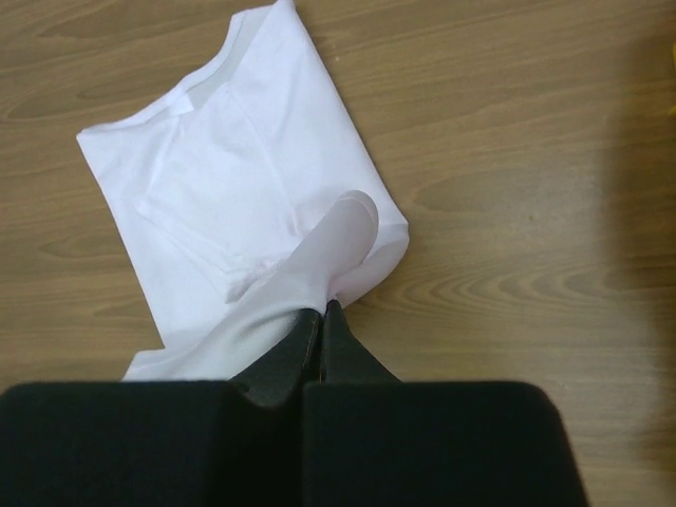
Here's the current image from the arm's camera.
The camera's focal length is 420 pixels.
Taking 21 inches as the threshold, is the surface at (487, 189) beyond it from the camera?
no
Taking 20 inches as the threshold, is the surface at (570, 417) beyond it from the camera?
no
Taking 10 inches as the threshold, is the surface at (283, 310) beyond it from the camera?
no
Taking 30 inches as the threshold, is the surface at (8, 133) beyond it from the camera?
no
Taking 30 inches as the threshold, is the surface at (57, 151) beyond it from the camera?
no
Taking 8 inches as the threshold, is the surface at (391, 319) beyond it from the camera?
yes
